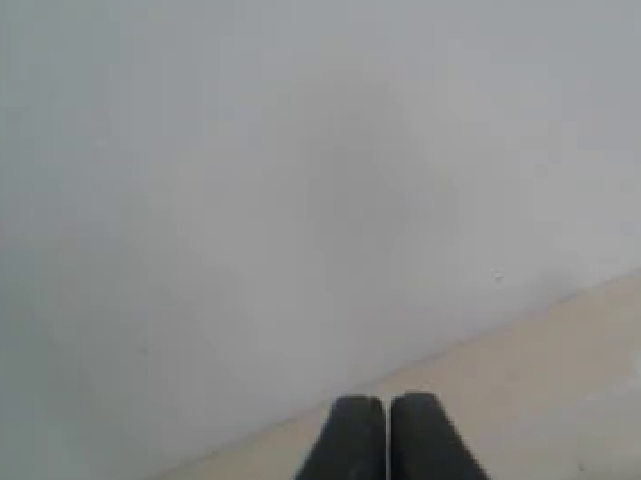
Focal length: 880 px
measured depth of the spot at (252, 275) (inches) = 30
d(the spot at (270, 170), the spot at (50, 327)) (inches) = 11
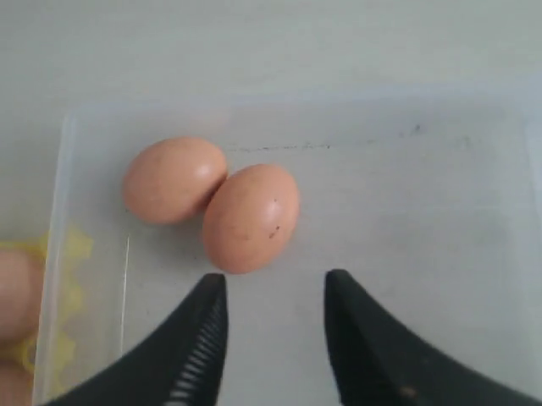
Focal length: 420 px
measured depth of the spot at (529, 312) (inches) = 8
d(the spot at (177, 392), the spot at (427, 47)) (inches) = 10
